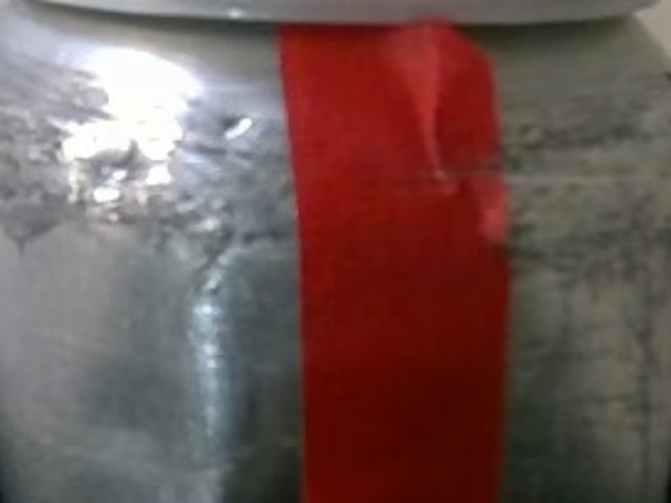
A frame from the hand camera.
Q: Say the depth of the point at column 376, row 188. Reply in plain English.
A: About 6 cm from the camera.
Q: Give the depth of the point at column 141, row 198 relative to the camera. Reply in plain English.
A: It's about 5 cm away.
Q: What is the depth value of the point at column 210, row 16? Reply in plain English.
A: Around 6 cm.
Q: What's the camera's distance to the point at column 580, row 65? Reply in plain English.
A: 6 cm from the camera.
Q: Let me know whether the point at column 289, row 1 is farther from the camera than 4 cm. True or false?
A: True.
